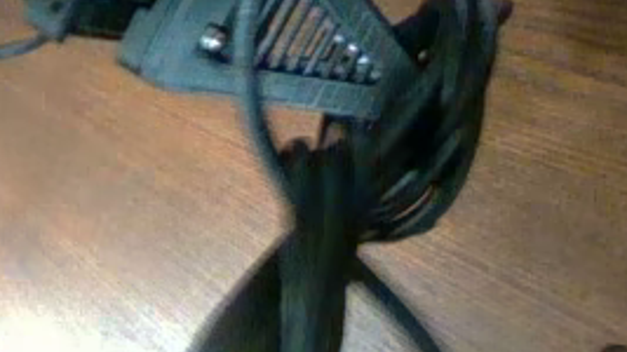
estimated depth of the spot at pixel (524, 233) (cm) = 27.6
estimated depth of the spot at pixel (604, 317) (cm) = 24.7
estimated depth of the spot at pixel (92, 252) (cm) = 48.4
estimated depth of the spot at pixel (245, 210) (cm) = 39.0
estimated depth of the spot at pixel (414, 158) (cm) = 18.9
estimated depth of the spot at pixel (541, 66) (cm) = 29.0
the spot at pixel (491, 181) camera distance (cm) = 29.1
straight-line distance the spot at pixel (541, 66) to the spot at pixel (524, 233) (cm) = 6.5
